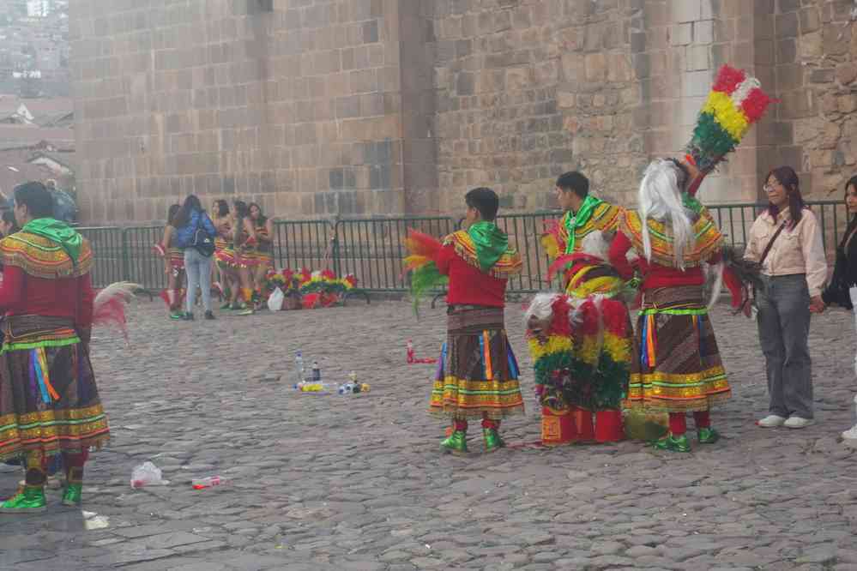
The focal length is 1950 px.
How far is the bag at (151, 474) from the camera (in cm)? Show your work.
Opposite edges: (129, 482), (168, 482)
Real size: about 21.0 cm
Size in pixels = 168 - 129 = 39 px
Depth = focal length * real size / size in pixels = 1950 * 21.0 / 39 = 1050.0 cm
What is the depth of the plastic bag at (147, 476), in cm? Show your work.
Opposite edges: (129, 482), (168, 482)
Real size: about 21.2 cm
Size in pixels = 168 - 129 = 39 px
Depth = focal length * real size / size in pixels = 1950 * 21.2 / 39 = 1060.0 cm
